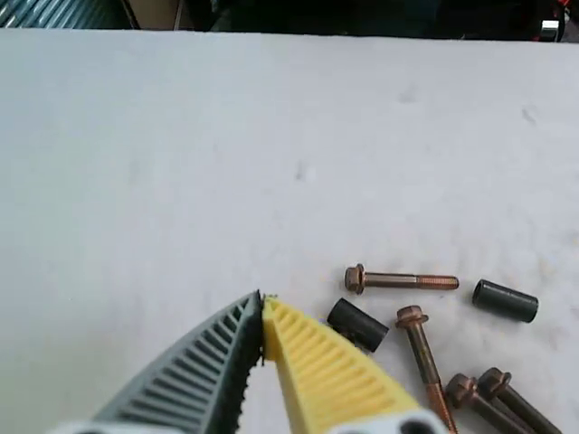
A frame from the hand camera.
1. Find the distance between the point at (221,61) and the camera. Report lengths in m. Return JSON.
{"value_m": 0.420}
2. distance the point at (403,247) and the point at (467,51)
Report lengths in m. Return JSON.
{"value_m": 0.237}
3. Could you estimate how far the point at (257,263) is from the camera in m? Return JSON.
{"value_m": 0.285}
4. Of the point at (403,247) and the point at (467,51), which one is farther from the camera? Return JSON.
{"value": "point at (467,51)"}
